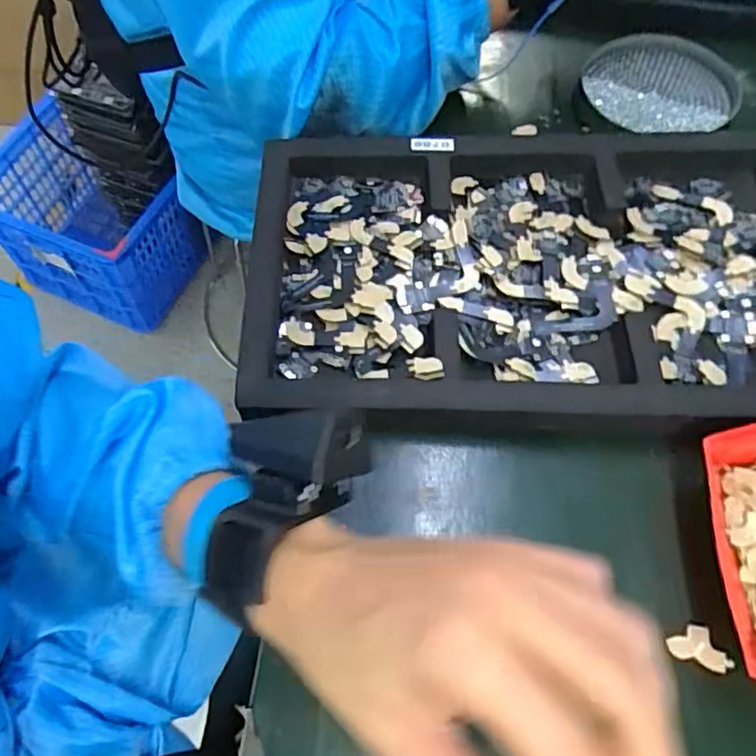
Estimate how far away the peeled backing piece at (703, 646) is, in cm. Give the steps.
Endpoints: (687, 624), (726, 673)
True size ~ 3.3 cm
Size in pixels = sqrt((726 - 687)**2 + (673 - 624)**2) = 63 px
Focal length ~ 620 px
Depth = focal length * true size / size in pixels = 620 * 3.3 / 63 = 32.5 cm
